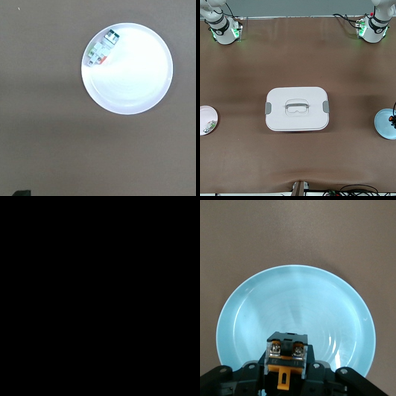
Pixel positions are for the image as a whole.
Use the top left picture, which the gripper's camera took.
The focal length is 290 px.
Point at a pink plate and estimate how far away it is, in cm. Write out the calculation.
Position in the image: (138, 81)
Endpoints: (81, 69), (173, 69)
Apparent span = 173 - 81 = 92 px
True span ≈ 18.5 cm
Depth = focal length * true span / apparent span = 290 * 18.5 / 92 = 58.3 cm
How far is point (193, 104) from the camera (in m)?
0.61
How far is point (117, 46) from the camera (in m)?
0.59
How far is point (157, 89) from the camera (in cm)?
59.5
